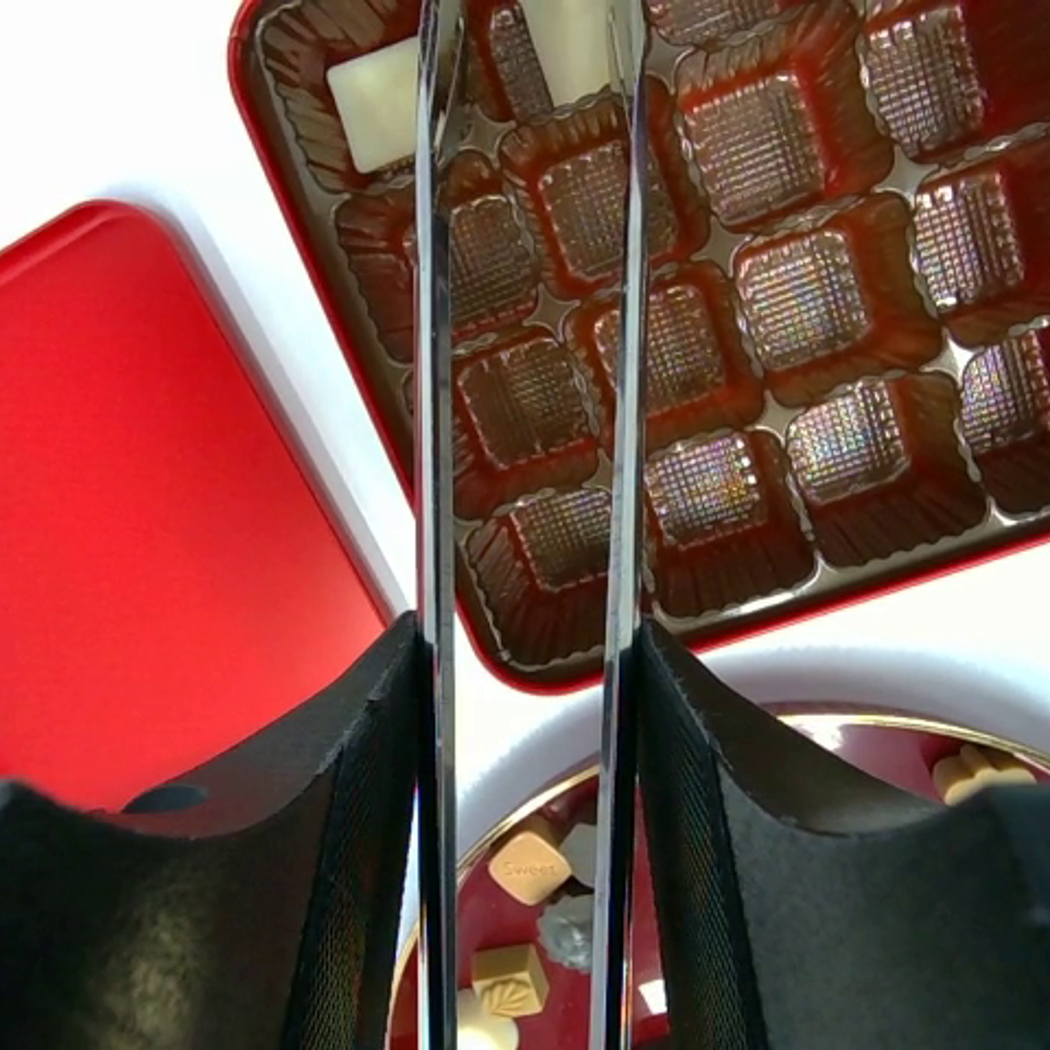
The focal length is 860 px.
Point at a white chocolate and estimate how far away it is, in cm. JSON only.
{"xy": [372, 86], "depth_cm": 22.4}
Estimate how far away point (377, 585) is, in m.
0.285
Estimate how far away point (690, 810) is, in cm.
8.6
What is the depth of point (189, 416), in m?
0.274
